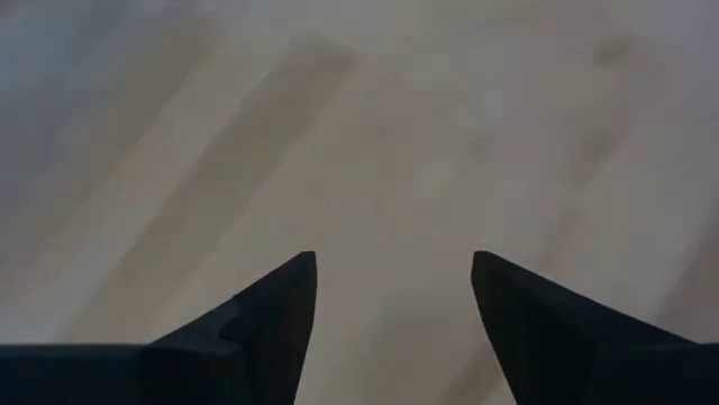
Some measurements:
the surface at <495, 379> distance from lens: 16.1cm.
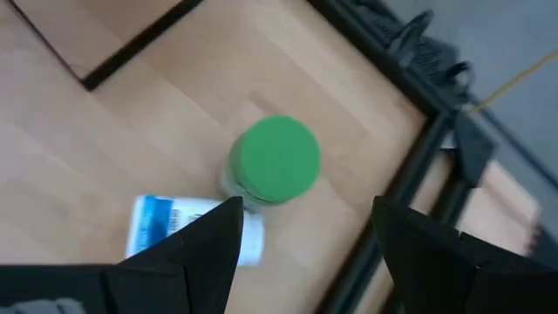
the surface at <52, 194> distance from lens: 18.7cm.
